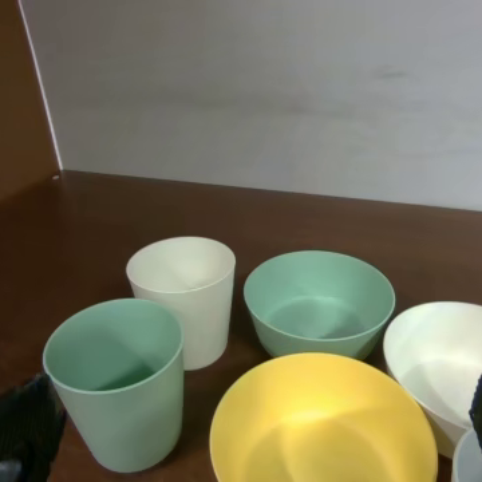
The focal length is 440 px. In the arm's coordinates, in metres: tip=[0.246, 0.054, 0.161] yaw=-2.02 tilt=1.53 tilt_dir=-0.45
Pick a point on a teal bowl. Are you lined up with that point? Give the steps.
Teal bowl: at (319, 296)
Spot straight below the gripper: below the picture
Gap right in the picture ~ 0.044 m
Gap up in the picture ~ 0.268 m
Picture right, in the arm's axes = (cos(yaw), sin(yaw)) = (cos(-2.02), sin(-2.02)) = (-0.434, -0.901)
Picture up, in the arm's axes = (-sin(yaw), cos(yaw)) = (0.901, -0.434)
Move = gap right * picture right + gap up * picture up = 0.044 * (-0.434, -0.901) + 0.268 * (0.901, -0.434) = (0.222, -0.156) m
Target = tip + move = (0.246, 0.054) + (0.222, -0.156) = (0.468, -0.102) m
Distance to move = sqrt(0.222**2 + (-0.156)**2) = 0.271 m
Lined up (within 0.02 m)? 0.271 >= 0.02, so no
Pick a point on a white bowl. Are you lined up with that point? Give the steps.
White bowl: at (450, 339)
Spot straight below the gripper: below the picture
Gap right in the picture ~ 0.140 m
Gap up in the picture ~ 0.195 m
Picture right, in the arm's axes = (cos(yaw), sin(yaw)) = (cos(-2.02), sin(-2.02)) = (-0.434, -0.901)
Picture up, in the arm's axes = (-sin(yaw), cos(yaw)) = (0.901, -0.434)
Move = gap right * picture right + gap up * picture up = 0.140 * (-0.434, -0.901) + 0.195 * (0.901, -0.434) = (0.115, -0.211) m
Target = tip + move = (0.246, 0.054) + (0.115, -0.211) = (0.361, -0.157) m
Distance to move = sqrt(0.115**2 + (-0.211)**2) = 0.240 m
Lined up (within 0.02 m)? 0.240 >= 0.02, so no
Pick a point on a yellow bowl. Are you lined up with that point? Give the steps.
Yellow bowl: at (319, 422)
Spot straight below the gripper: below the picture
Gap right in the picture ~ 0.032 m
Gap up in the picture ~ 0.127 m
Picture right, in the arm's axes = (cos(yaw), sin(yaw)) = (cos(-2.02), sin(-2.02)) = (-0.434, -0.901)
Picture up, in the arm's axes = (-sin(yaw), cos(yaw)) = (0.901, -0.434)
Move = gap right * picture right + gap up * picture up = 0.032 * (-0.434, -0.901) + 0.127 * (0.901, -0.434) = (0.101, -0.084) m
Target = tip + move = (0.246, 0.054) + (0.101, -0.084) = (0.347, -0.030) m
Distance to move = sqrt(0.101**2 + (-0.084)**2) = 0.131 m
Lined up (within 0.02 m)? 0.131 >= 0.02, so no
